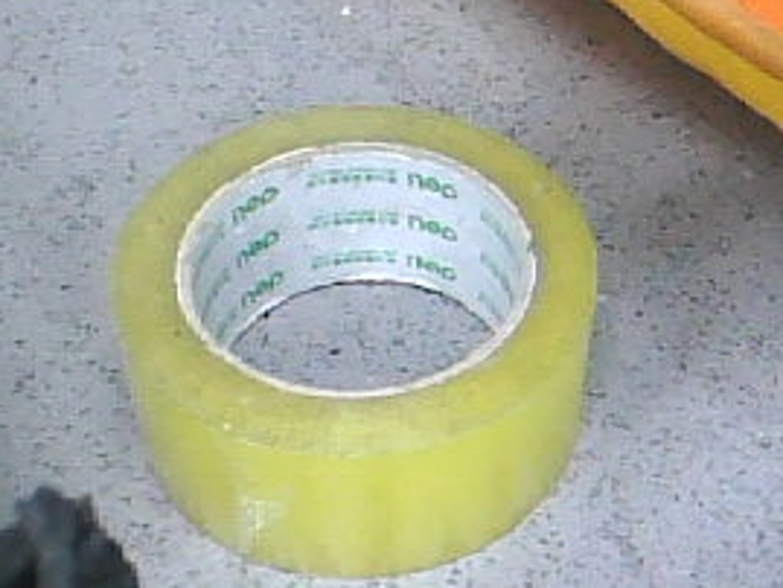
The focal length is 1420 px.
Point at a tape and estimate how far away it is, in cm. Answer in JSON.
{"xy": [394, 478], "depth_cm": 30.0}
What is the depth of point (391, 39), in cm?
45.8
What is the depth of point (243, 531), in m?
0.32
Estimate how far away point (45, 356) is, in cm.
36.4
